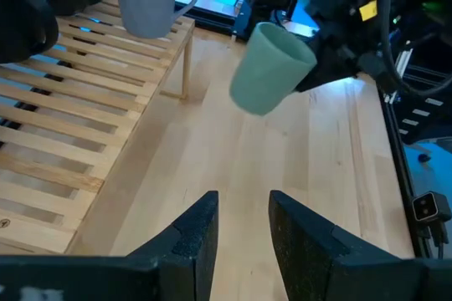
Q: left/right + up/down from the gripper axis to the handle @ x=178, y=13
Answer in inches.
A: It's 3 in left and 5 in up.
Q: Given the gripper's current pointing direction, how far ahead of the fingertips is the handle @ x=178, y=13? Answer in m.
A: Around 0.36 m to go.
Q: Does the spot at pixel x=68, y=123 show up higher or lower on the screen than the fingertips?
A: In the picture, the spot at pixel x=68, y=123 appears higher than the fingertips.
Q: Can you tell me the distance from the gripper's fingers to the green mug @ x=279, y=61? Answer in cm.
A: Approximately 27 cm.
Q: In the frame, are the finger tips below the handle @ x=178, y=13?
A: Yes.
